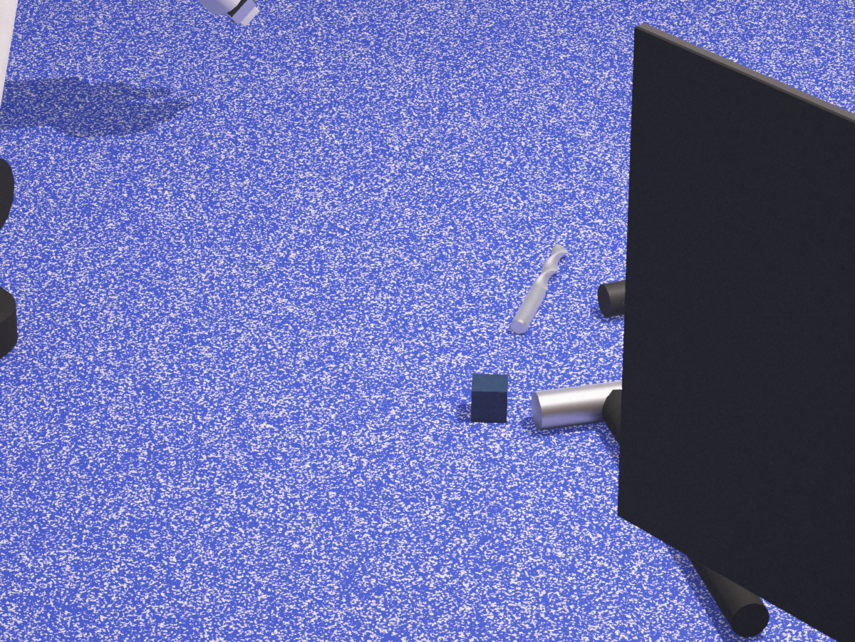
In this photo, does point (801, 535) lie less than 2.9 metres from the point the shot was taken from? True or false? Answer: True.
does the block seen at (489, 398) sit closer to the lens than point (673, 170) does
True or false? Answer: False.
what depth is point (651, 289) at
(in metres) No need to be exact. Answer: About 2.0 metres.
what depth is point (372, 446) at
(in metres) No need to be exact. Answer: About 2.3 metres.
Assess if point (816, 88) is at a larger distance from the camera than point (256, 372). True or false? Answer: True.
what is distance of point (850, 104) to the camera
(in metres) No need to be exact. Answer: About 2.8 metres.
